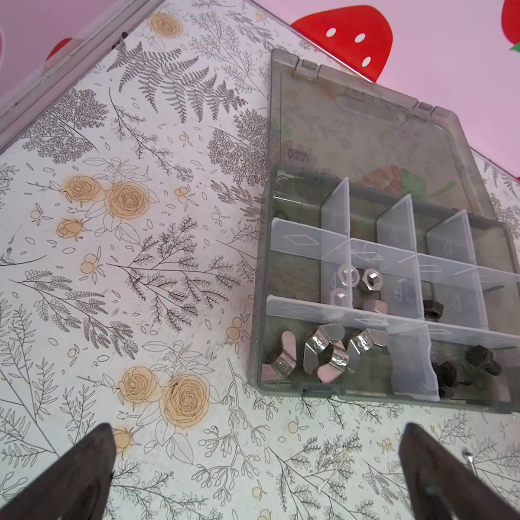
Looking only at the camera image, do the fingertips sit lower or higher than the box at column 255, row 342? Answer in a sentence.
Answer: The fingertips are lower in the camera image.
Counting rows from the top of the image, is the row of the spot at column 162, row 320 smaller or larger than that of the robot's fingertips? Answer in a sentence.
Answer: The row number is smaller for the spot at column 162, row 320.
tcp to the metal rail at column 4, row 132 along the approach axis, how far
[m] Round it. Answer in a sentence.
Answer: The axial distance from the jaws to the metal rail at column 4, row 132 is 0.24 m.
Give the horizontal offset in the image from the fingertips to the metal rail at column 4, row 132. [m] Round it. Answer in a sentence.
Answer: Seen from the wrist camera, the metal rail at column 4, row 132 is offset from the fingertips by 0.24 m to the left.
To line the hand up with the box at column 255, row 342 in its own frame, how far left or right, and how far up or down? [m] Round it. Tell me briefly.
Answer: Shift 0.01 m to the left and 0.07 m down.
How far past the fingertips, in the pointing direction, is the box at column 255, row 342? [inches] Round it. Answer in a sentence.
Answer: Projected onto the approach axis, the distance from the fingertips to the box at column 255, row 342 comes to 5 in.
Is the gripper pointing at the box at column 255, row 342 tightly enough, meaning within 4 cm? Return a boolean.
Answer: false
